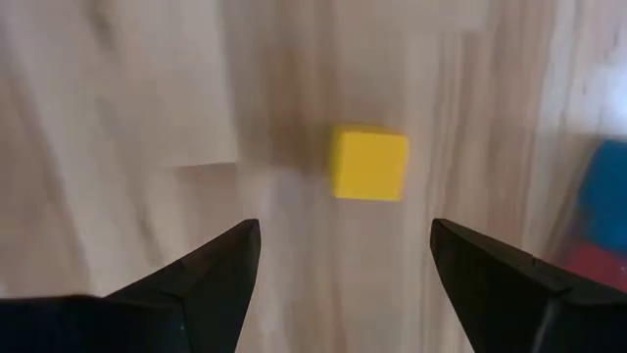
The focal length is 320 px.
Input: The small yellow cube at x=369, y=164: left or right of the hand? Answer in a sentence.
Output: For the small yellow cube at x=369, y=164, it's right.
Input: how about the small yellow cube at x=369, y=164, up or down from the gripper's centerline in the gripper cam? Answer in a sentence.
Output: Move the hand up.
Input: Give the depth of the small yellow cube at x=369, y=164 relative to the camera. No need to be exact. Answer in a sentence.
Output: Its depth is about 5 inches.
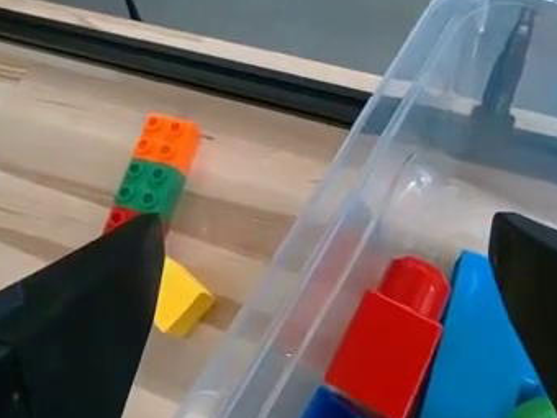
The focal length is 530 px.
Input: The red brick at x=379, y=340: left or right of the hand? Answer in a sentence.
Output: For the red brick at x=379, y=340, it's right.
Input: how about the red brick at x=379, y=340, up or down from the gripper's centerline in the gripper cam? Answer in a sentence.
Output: Move the hand down.
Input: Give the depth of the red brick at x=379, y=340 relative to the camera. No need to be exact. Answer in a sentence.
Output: Its depth is about 8 inches.
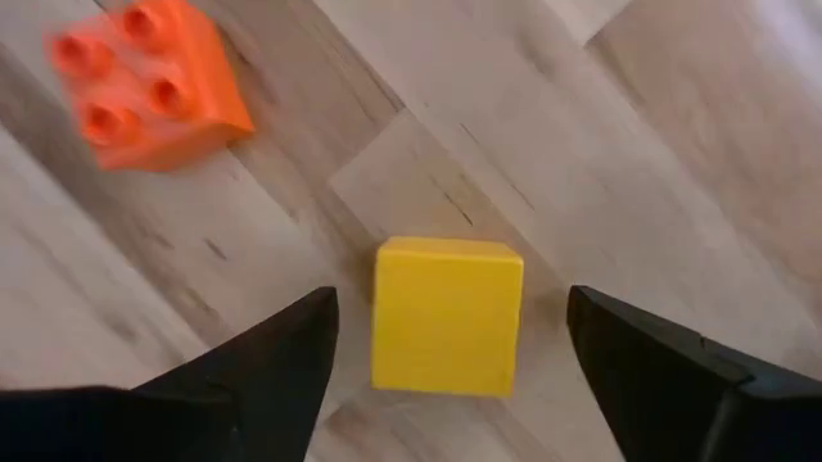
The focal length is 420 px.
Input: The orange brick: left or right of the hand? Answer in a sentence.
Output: For the orange brick, it's left.
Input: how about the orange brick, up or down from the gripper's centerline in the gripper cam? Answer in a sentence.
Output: Move the hand up.
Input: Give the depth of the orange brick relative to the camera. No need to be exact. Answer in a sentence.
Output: Its depth is about 4 inches.
